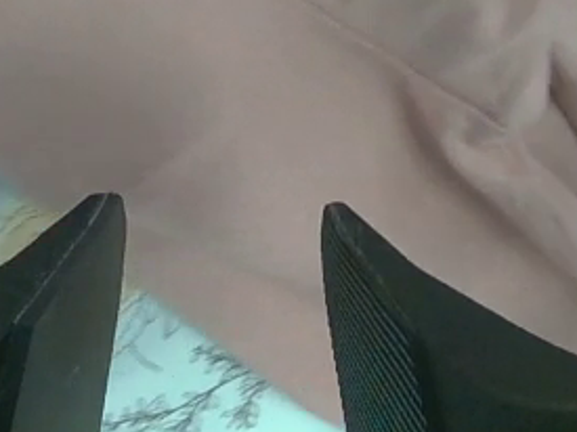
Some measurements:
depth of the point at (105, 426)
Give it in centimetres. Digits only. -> 22.2
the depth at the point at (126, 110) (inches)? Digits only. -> 7.4
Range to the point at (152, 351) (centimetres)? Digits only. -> 21.9
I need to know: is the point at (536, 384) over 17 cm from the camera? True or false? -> False
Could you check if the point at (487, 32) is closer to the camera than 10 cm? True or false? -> False
